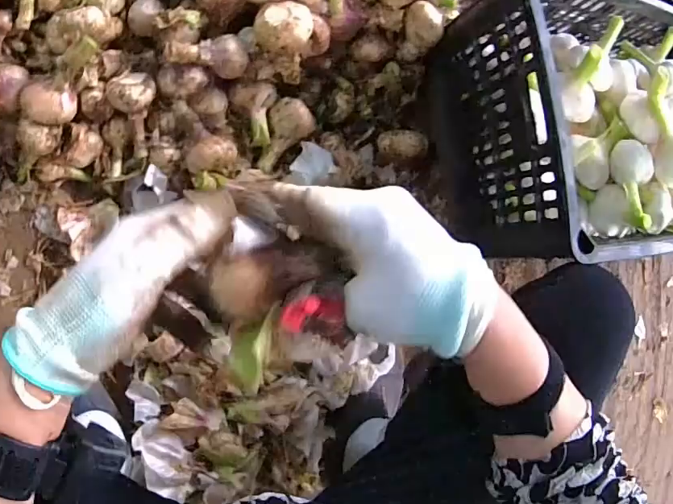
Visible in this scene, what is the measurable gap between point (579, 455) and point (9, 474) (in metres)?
0.327

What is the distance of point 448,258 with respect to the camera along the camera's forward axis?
9.63 inches

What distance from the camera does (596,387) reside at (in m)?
0.387

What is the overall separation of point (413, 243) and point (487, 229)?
1.196 feet

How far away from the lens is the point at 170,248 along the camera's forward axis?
0.752 feet

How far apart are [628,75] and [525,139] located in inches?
8.36

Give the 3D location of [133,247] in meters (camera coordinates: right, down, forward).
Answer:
(-0.096, -0.002, 0.223)

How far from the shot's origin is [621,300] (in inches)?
15.46

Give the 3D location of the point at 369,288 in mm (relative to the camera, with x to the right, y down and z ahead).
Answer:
(17, 18, 253)

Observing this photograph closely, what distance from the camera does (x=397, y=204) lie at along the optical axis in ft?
0.832

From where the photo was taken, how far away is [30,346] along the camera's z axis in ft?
0.663

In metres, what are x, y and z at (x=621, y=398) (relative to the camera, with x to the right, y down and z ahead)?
(0.489, 0.230, 0.699)

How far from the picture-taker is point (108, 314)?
215 mm

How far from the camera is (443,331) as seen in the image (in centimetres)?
24.7

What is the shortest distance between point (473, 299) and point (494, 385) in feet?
0.188

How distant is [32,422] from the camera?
0.207 metres
